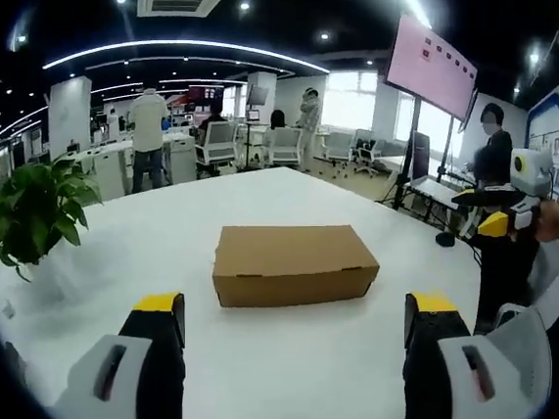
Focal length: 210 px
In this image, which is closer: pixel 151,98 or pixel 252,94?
pixel 151,98
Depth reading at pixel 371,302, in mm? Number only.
371
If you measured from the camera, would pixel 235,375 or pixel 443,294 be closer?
pixel 235,375
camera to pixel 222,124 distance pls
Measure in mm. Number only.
2458
